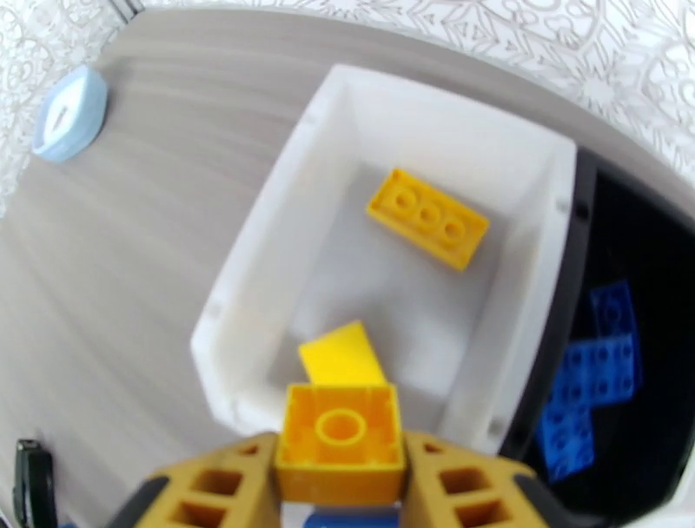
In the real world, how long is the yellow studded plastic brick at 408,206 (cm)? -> 6.4 centimeters.
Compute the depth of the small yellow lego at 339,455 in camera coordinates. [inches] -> 3.2 inches.
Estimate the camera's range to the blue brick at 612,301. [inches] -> The blue brick at 612,301 sits about 6.3 inches away.
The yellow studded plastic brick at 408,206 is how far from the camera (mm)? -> 200 millimeters.
